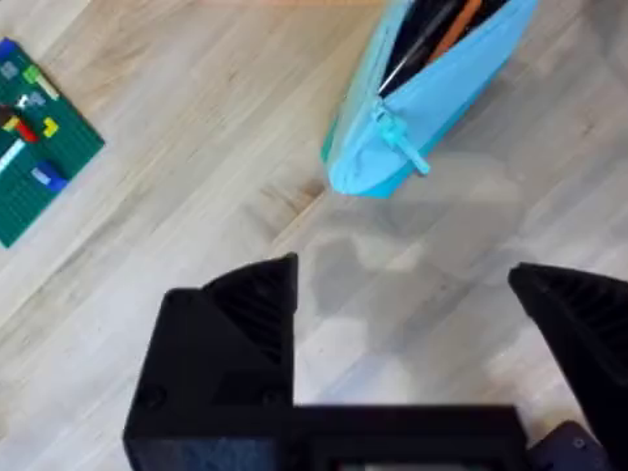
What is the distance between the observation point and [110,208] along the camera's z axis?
48.7cm

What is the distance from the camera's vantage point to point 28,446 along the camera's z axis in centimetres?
49.2

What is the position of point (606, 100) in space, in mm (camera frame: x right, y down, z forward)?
(248, -115, 414)

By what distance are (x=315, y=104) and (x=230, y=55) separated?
0.330ft

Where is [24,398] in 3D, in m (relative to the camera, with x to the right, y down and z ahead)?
(-0.308, 0.173, 0.496)

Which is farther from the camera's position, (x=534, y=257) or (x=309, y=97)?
(x=309, y=97)

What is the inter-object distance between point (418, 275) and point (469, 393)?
11.1cm

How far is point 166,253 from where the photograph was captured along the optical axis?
475 millimetres

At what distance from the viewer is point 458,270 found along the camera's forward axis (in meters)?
0.428

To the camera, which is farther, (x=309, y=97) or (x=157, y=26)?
(x=157, y=26)

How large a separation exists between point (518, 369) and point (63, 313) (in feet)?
1.467

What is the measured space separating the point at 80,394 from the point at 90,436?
0.144ft

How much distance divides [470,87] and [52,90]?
0.417 metres

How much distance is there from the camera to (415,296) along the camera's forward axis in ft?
1.422

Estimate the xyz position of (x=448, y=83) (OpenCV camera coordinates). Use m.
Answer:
(0.100, -0.114, 0.362)

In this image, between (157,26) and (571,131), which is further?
(157,26)

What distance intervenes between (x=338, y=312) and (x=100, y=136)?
12.00 inches

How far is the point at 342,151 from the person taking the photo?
1.208ft

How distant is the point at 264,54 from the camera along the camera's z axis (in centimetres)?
46.6

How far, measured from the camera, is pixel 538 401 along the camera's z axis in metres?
0.413

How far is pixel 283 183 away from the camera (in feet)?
1.501
